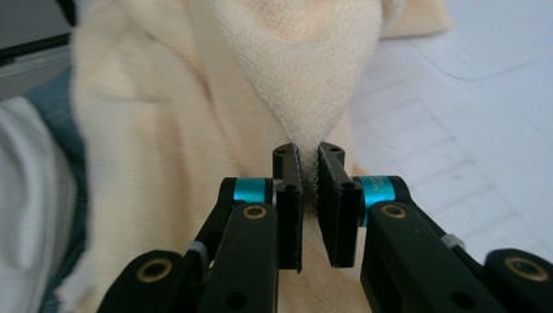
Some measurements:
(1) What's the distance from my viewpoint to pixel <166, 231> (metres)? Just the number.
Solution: 0.146
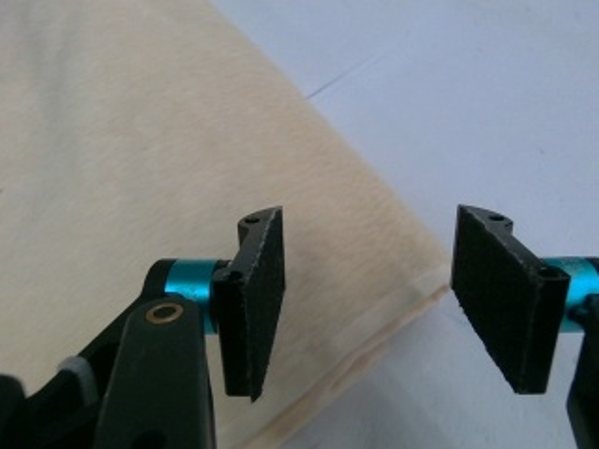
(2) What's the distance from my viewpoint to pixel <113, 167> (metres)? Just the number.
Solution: 0.180
